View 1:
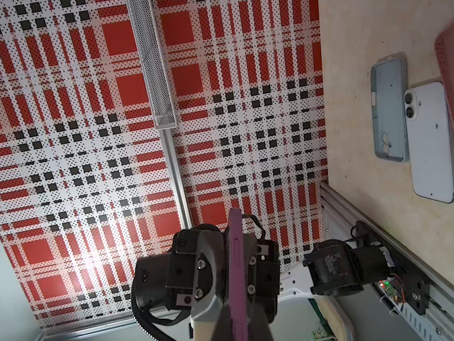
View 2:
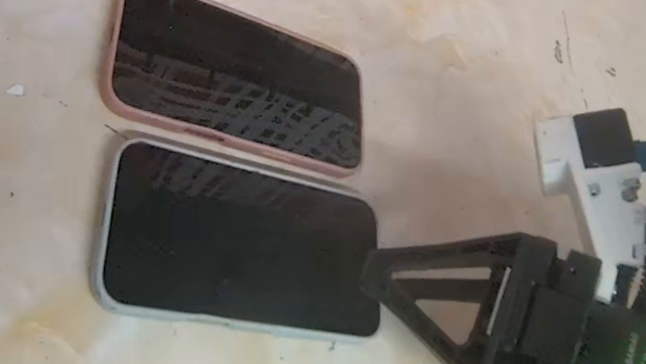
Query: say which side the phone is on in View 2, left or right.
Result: left
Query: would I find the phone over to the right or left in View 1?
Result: right
